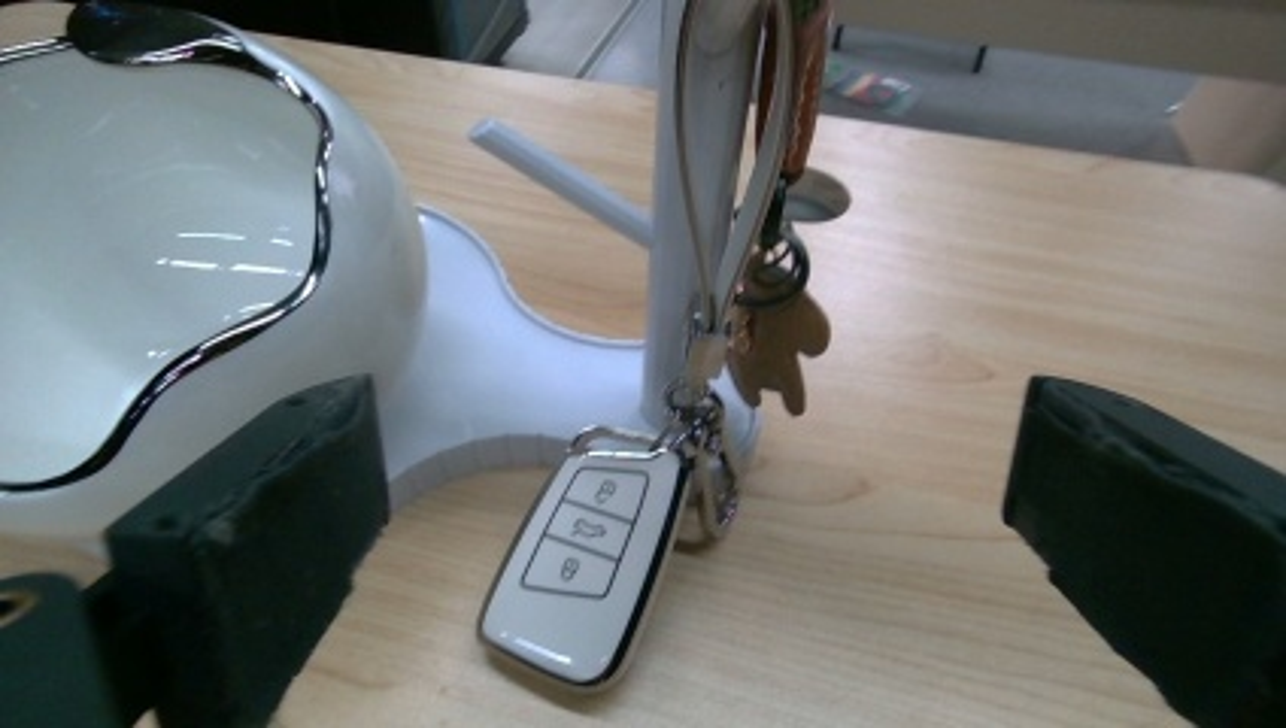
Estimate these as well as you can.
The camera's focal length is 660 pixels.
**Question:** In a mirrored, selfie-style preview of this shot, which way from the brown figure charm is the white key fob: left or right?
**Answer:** right

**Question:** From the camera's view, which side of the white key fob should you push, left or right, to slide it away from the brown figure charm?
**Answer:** right

